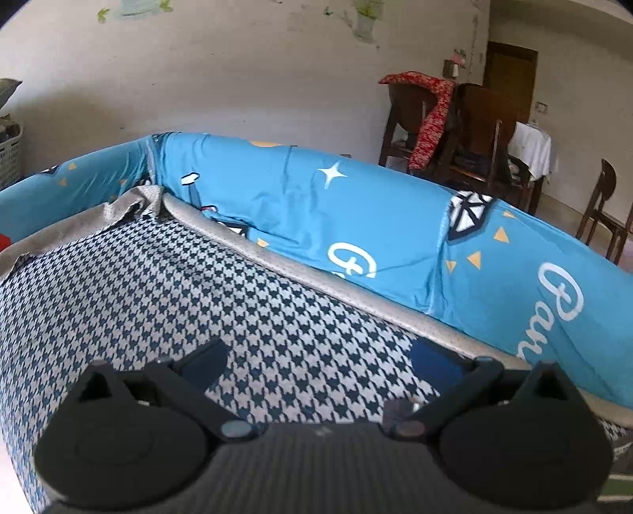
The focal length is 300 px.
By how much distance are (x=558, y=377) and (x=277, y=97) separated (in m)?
1.46

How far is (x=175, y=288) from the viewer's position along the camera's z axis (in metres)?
0.40

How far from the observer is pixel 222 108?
107.6cm

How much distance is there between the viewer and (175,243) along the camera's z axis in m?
0.50

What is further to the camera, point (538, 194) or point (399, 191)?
point (538, 194)

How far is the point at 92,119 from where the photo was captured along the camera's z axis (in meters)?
0.73

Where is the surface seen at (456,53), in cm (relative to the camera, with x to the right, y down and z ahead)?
(114.8, -189.3, 182.0)

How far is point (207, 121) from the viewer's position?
1063mm

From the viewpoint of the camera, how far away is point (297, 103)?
1.29m

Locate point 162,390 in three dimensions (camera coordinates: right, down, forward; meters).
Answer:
(-0.047, 0.034, 0.072)

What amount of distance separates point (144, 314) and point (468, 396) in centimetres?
40.8

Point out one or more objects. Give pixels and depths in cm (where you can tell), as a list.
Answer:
- white basket (10, 158)
- blue-and-white houndstooth garment (237, 284): 42.7 cm
- bright blue printed bedsheet (356, 221): 41.6 cm
- red cloth (431, 114): 121.5 cm
- white cover (530, 146): 127.4 cm

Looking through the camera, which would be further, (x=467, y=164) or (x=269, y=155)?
(x=467, y=164)

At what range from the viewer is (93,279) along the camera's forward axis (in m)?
0.39

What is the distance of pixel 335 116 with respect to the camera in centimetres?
146.0

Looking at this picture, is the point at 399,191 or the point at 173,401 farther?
the point at 399,191

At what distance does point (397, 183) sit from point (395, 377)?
0.833 feet

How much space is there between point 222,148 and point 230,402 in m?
0.47
